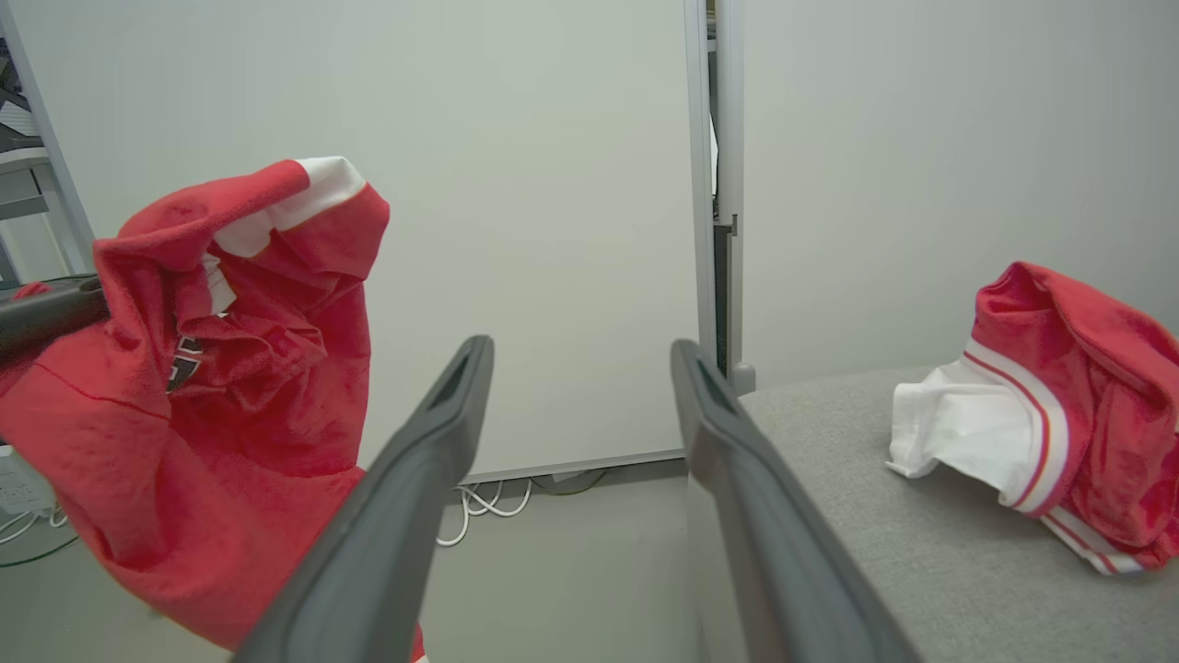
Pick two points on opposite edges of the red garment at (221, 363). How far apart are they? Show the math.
True size ≈ 14.4 cm
Edge pixels: (99, 275), (355, 460)
Apparent size = √((355 − 99)² + (460 − 275)²) = 316 px
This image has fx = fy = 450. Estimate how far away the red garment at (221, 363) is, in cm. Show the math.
Distance from the camera = focal length × true size / apparent size = 450 × 14.4 / 316 = 20.5 cm
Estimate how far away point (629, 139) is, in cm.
66.3
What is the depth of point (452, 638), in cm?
64.4
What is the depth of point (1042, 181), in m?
0.697
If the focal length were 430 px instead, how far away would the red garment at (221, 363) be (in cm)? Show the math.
Distance from the camera = focal length × true size / apparent size = 430 × 14.4 / 316 = 19.6 cm
